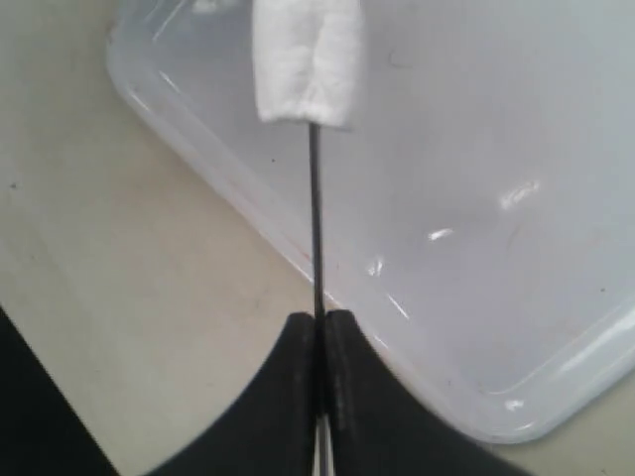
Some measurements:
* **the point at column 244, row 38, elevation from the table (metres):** 0.000
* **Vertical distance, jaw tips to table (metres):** 0.106
